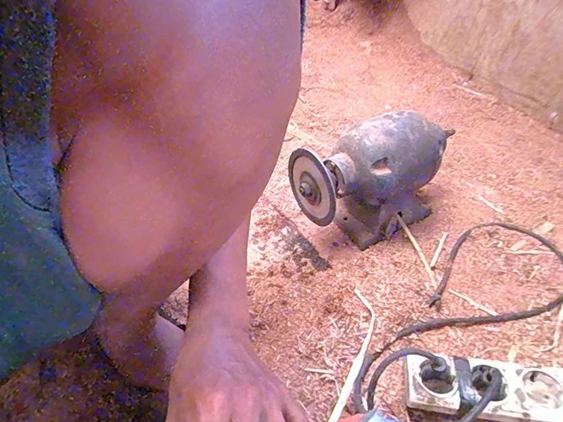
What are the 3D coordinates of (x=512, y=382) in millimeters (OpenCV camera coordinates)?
(260, 194, 404)

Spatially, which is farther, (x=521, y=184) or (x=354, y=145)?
(x=521, y=184)

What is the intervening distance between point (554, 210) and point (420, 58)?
936 millimetres

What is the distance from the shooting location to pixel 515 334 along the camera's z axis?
1.649 ft

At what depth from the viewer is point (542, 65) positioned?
1.001 meters

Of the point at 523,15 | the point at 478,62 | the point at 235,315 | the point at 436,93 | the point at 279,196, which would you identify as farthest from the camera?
the point at 436,93

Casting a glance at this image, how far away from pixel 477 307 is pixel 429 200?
0.265m

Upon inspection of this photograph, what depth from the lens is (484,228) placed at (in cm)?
66.0

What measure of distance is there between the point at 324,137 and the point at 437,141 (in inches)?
14.90

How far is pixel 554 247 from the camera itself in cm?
63.1

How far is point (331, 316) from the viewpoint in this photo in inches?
20.62

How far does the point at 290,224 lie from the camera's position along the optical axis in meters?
0.683

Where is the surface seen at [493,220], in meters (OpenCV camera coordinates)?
(0.409, 0.019, 0.691)

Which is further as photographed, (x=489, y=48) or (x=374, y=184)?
(x=489, y=48)

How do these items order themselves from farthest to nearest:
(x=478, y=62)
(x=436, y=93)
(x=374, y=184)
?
(x=436, y=93), (x=478, y=62), (x=374, y=184)

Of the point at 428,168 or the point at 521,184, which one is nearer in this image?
the point at 428,168

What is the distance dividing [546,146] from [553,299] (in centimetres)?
55.5

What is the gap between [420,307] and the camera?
0.527 metres

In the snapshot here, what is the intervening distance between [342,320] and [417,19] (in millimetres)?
1689

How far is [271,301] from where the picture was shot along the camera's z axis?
21.66 inches

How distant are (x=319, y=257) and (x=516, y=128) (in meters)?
0.787

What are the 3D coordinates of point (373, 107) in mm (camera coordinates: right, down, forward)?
(282, -318, 1096)

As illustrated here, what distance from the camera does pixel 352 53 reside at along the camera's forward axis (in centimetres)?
161.1
